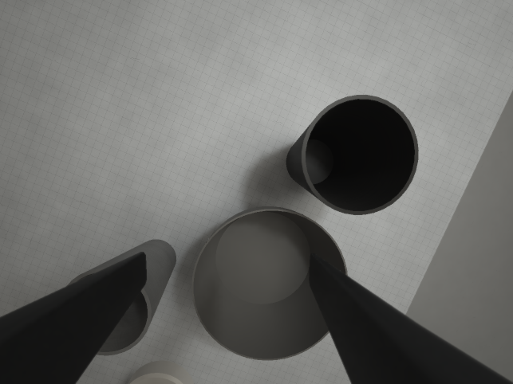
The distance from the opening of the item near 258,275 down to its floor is 64 mm.
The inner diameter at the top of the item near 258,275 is 149 mm.
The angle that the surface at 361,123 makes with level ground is 83°.
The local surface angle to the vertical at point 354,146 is 7°.
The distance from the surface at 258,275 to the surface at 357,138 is 198 mm.
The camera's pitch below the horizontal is 83°.
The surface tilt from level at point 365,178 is 83°.
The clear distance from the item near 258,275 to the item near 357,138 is 21 mm.
